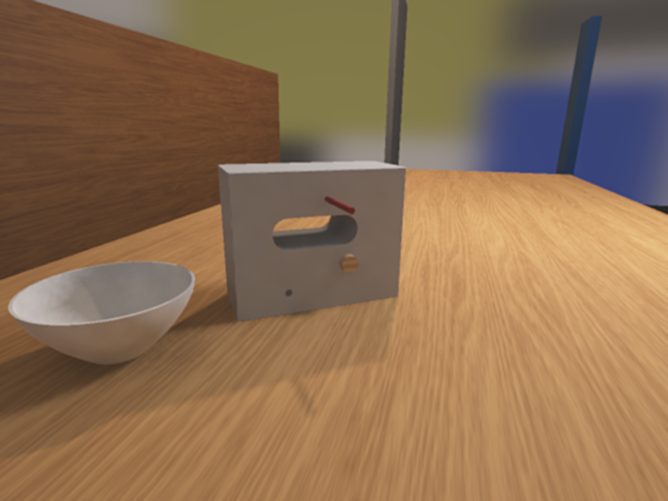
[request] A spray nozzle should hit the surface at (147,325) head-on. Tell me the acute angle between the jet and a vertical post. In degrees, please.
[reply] 63
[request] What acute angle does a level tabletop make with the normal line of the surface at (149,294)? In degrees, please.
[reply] 38
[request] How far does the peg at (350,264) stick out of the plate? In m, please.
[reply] 0.007
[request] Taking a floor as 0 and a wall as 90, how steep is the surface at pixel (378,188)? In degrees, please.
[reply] 90
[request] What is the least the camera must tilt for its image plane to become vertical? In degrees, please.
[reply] 17
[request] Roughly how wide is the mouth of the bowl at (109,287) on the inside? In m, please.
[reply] 0.100
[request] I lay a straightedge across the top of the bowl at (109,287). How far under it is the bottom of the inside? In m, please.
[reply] 0.041
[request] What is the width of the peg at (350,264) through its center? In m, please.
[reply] 0.014
